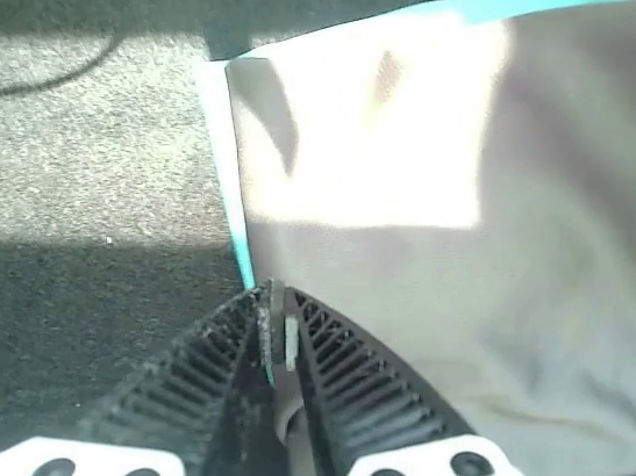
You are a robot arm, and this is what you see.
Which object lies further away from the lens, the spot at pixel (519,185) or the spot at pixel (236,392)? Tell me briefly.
The spot at pixel (519,185) is the more distant one.

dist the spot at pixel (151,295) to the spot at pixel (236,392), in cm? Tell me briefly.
That's roughly 11.8 cm.

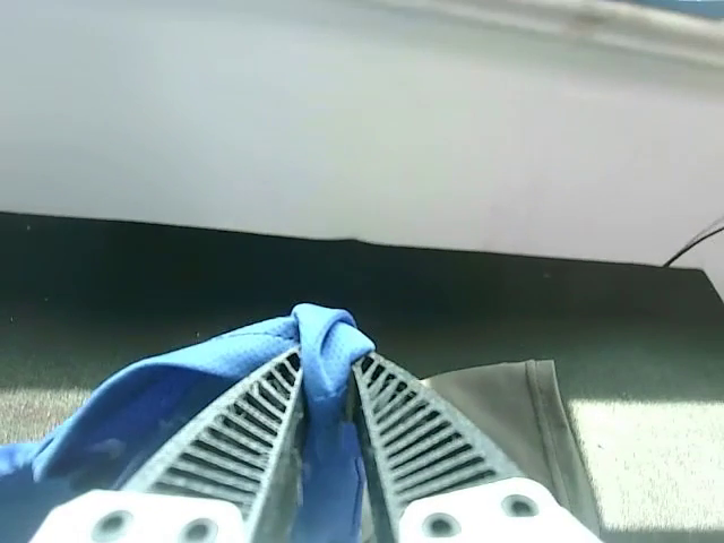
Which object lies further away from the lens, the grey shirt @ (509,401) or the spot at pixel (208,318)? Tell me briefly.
The spot at pixel (208,318) is the more distant one.

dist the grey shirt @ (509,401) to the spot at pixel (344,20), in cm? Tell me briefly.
That's roughly 27.5 cm.

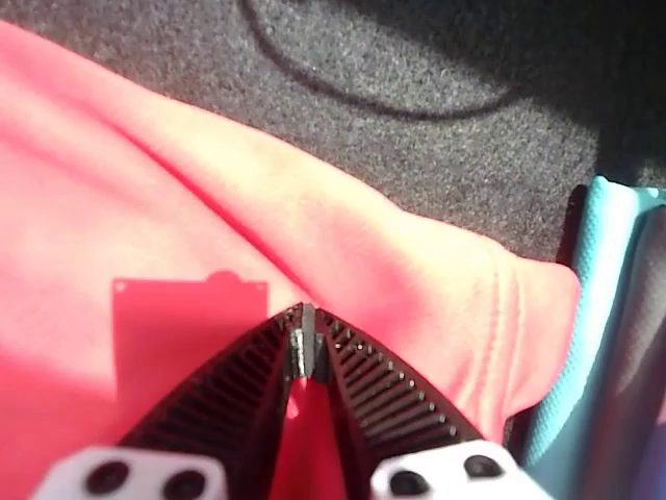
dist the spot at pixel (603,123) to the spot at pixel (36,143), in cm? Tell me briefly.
That's roughly 15.4 cm.

